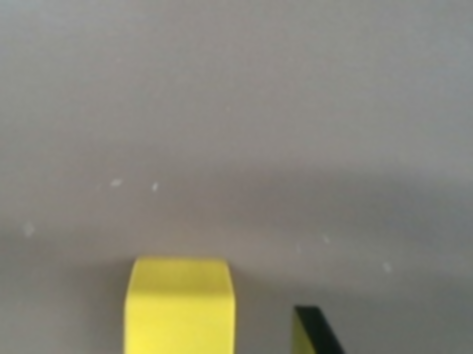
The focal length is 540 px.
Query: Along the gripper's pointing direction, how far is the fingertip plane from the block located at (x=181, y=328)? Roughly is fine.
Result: 7 centimetres along the approach axis.
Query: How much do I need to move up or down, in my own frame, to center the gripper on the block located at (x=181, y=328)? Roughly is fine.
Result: Jog 4 centimetres down.
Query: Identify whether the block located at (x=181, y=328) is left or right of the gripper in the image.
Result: Easy: right.
